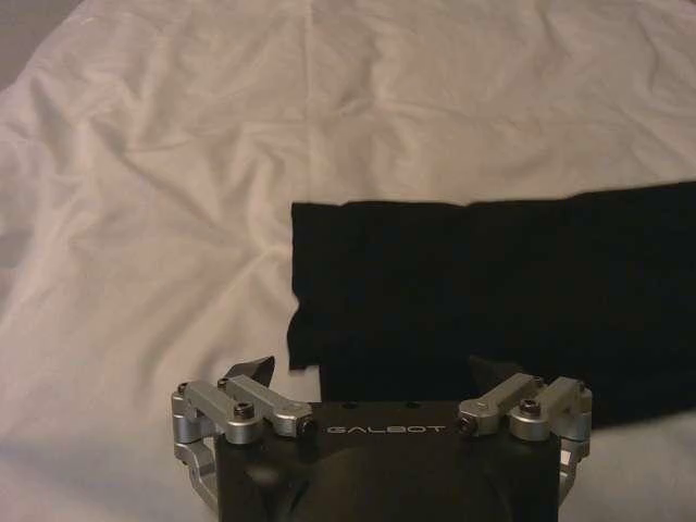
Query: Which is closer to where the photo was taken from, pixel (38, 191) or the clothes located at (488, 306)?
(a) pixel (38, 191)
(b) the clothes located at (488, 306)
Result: (b) the clothes located at (488, 306)
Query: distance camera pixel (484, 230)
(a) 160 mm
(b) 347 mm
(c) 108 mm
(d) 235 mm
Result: (b) 347 mm
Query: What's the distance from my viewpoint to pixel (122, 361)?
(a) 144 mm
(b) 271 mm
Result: (b) 271 mm
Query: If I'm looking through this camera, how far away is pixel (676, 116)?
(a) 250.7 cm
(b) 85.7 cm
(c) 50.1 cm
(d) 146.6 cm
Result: (c) 50.1 cm
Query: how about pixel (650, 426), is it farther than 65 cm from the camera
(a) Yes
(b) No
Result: (b) No
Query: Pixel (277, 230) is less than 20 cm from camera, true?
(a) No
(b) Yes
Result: (a) No
